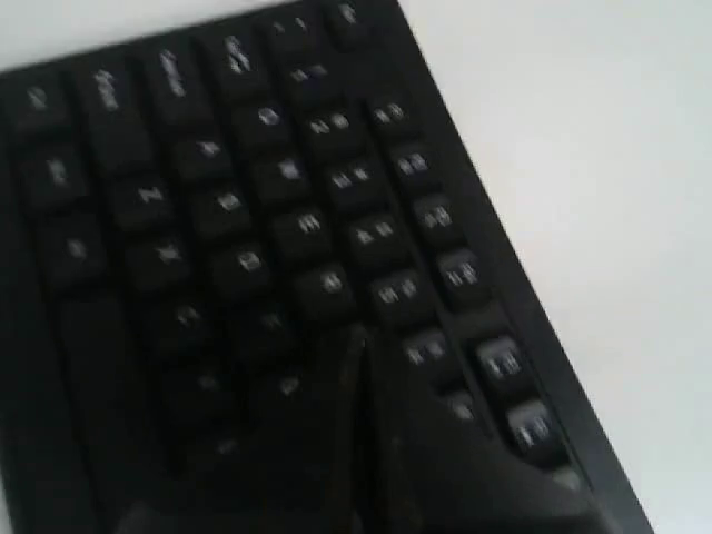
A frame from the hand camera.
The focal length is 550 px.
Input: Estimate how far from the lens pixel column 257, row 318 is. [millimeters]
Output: about 144 millimeters
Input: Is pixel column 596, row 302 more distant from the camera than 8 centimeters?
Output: yep
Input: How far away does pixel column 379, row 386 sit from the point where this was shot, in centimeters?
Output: about 8.9 centimeters
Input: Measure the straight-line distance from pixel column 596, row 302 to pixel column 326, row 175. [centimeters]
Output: about 9.7 centimeters
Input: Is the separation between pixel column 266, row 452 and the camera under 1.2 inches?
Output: nope
